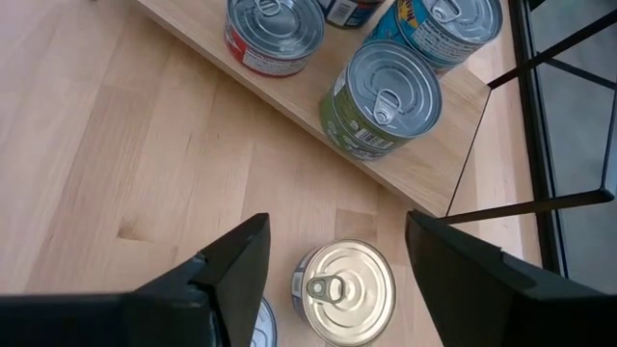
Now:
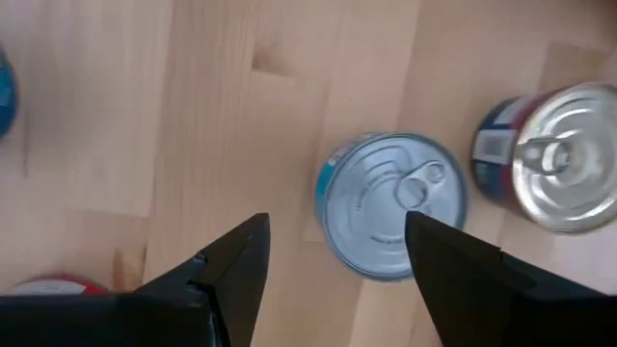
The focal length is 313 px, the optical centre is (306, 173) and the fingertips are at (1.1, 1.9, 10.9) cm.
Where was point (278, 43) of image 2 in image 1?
[139, 218]
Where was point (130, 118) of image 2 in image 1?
out of view
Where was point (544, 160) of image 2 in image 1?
[327, 292]
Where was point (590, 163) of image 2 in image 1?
[360, 292]
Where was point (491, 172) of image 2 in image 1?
[298, 303]
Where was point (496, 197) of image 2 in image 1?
[306, 321]
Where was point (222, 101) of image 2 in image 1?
[88, 262]
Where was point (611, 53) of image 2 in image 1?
[378, 216]
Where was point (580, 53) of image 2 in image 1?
[358, 216]
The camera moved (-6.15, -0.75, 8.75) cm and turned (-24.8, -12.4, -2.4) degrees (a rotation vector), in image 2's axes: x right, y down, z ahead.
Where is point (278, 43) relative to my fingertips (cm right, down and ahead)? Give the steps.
Same point in image 1: (139, 218)
Lens distortion: small
Corrected for the turn = (139, 218) rotated by (24.8, 12.4, 2.4) degrees = (216, 76)
Disparity in x = 216 - 278 = -62 px
Pixels from centre = 216 - 306 = -90 px
Depth = (focal length * move right - pixels from centre * move ahead) / disparity = (313 * (-6.15) - (-90) * 8.75) / (-62) = (-1924.95 - (-787.5)) / (-62) = -1137.45 / (-62) = 18.3 cm
Right of the camera = (x - centre x) * depth / focal length = (278 - 306) * 18.3 / 313 = -1.6 cm
Down from the camera = (y - centre y) * depth / focal length = (43 - 173) * 18.3 / 313 = -7.6 cm
From the fingertips = (right, down, depth) - fingertips = (-1.6, -7.6, 18.3) - (1.1, 1.9, 10.9) = (-2.7, -9.5, 7.4) cm
If I closed now, would that point be between the fingertips? no
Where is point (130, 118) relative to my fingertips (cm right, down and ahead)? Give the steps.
Same point in image 1: out of view, so can't triangulate
Estimated depth: about 17.7 cm
Right of the camera = (x - centre x) * depth / focal length = (130 - 306) * 17.7 / 313 = -10.0 cm
Down from the camera = (y - centre y) * depth / focal length = (118 - 173) * 17.7 / 313 = -3.1 cm
From the fingertips = (right, down, depth) - fingertips = (-10.0, -3.1, 17.7) - (1.1, 1.9, 10.9) = (-11.1, -5.0, 6.8) cm
If I closed now, would that point be between the fingertips? no
